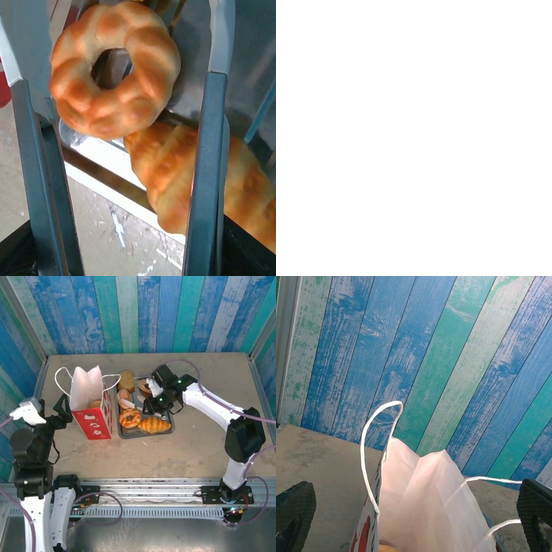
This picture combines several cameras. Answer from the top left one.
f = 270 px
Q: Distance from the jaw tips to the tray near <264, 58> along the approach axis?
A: 12.3 cm.
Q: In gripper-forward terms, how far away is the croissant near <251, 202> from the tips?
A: 5.9 cm.
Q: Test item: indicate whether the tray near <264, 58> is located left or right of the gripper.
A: Right.
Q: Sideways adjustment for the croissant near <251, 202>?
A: Right by 7.5 cm.
